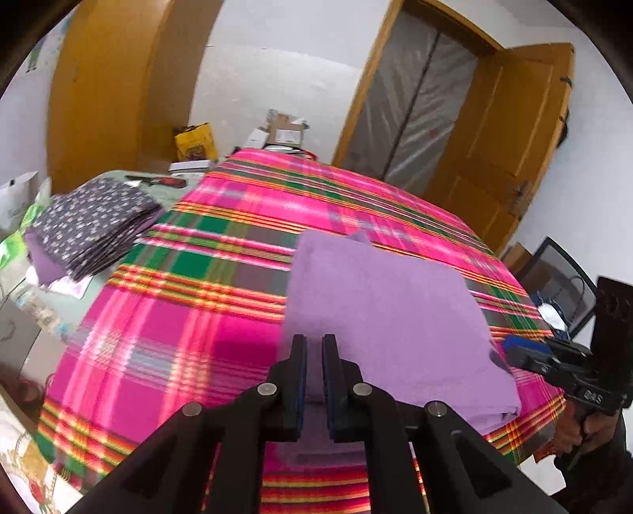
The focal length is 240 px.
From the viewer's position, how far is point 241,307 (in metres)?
0.193

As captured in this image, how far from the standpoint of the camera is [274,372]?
91 millimetres

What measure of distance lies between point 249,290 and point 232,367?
7.7 centimetres

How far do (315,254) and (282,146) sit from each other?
1226 millimetres

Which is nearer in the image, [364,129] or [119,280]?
[119,280]

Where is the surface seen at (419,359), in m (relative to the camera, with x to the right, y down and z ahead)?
(0.075, 0.059, 0.153)

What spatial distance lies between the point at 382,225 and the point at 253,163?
1.039ft

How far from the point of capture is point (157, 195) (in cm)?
52.2

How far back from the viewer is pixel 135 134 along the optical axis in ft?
2.290

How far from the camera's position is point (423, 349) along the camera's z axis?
6.32 inches

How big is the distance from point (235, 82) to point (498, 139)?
1.552 meters

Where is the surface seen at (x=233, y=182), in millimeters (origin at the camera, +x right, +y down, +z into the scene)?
(-138, -162, 377)

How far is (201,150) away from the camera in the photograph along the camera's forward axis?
3.816 feet

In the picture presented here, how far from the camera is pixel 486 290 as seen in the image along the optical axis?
1.197 ft

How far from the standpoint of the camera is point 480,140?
42.44 inches

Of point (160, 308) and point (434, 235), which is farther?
point (434, 235)

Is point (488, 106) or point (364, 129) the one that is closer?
point (488, 106)

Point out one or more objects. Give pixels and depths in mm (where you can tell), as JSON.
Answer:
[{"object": "yellow bag", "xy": [196, 142], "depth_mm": 1115}, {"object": "door", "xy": [510, 131]}, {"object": "folded purple garment", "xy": [392, 316], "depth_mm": 175}, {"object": "pink plaid bedspread", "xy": [198, 316], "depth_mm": 171}]
